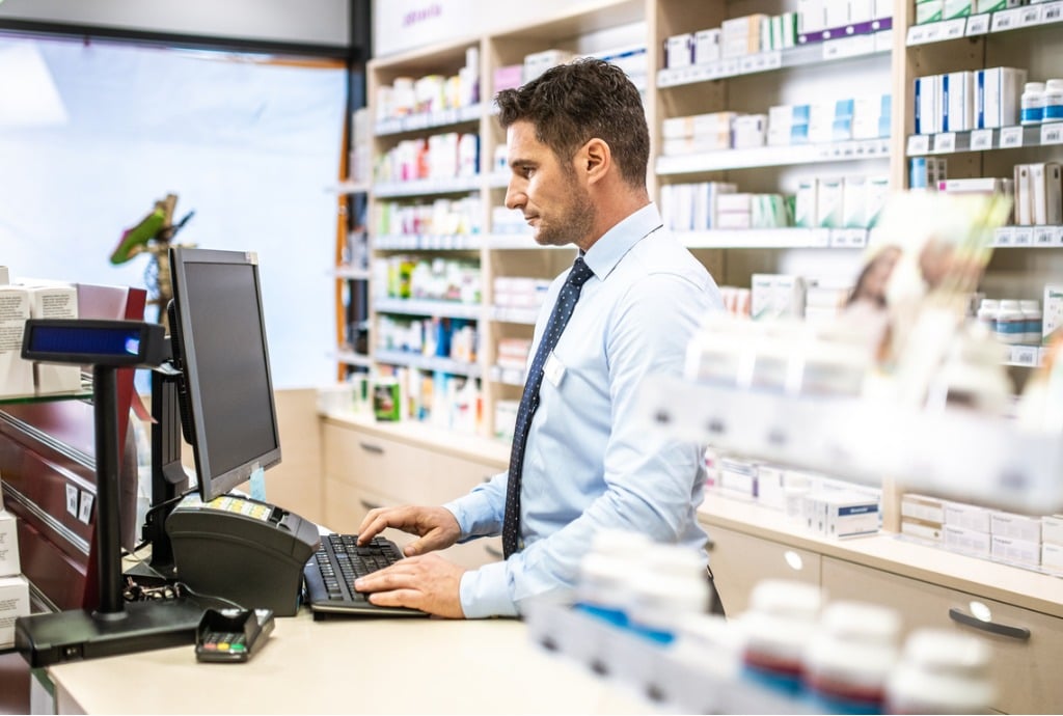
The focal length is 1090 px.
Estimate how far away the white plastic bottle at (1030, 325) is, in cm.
300.4
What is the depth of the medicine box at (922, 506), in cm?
319.3
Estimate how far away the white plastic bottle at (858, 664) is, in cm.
96.0
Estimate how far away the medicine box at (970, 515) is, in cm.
306.1
